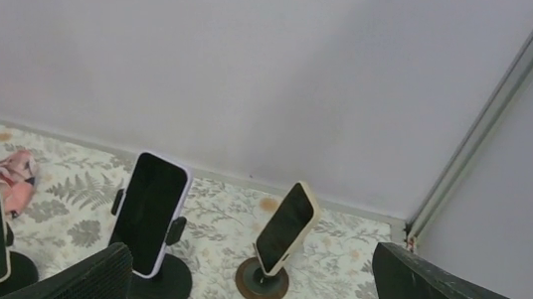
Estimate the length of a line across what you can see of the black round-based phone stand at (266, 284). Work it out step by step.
Actual span ≈ 9.0 cm
Endpoints: (237, 272), (285, 292)
Span in the image = sqrt((285 - 237)^2 + (292 - 272)^2) = 52 px
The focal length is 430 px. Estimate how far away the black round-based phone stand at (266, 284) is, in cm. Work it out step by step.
Distance from the camera = focal length * actual span / span in the image = 430 * 9.0 / 52 = 74.4 cm
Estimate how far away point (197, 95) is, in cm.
79.5
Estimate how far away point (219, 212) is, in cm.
83.9
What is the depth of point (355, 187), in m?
0.879
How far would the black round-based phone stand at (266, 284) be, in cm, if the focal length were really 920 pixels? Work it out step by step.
Distance from the camera = focal length * actual span / span in the image = 920 * 9.0 / 52 = 159.2 cm
